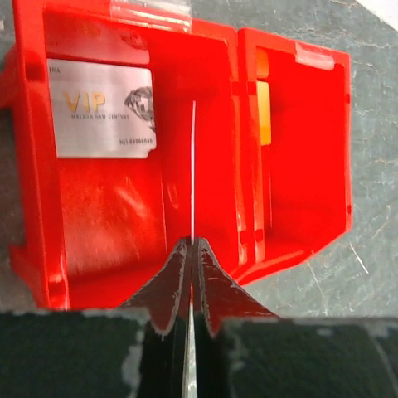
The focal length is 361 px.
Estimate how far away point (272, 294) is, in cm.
36.1
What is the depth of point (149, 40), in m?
0.190
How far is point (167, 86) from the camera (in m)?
0.246
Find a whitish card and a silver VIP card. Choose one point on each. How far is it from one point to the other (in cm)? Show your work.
Whitish card: at (193, 166), depth ~ 24.0 cm
Silver VIP card: at (101, 109), depth ~ 22.2 cm
Difference in the image plane ~ 6.7 cm
Depth difference = 24.0 - 22.2 = 1.8 cm
Total distance = sqrt(difference in the image plane**2 + depth difference**2) = sqrt(6.7**2 + 1.8**2) = 6.9 cm
